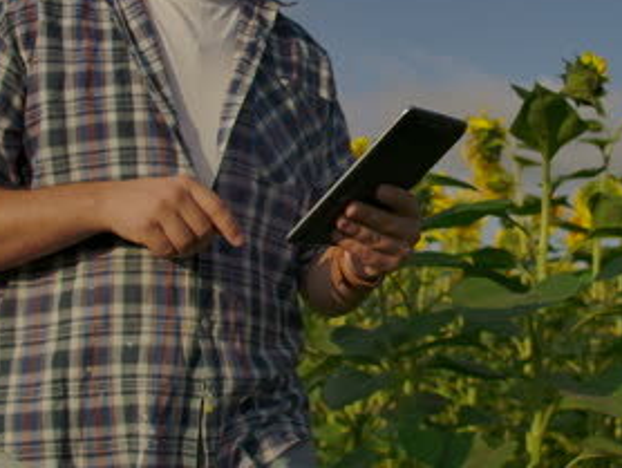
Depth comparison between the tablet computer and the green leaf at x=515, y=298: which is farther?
green leaf
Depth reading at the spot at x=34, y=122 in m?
2.20
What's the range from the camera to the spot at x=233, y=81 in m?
2.32
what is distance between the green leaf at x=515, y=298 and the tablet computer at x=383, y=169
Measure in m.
0.48
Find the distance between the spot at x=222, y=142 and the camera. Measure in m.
2.26
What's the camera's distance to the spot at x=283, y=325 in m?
2.30
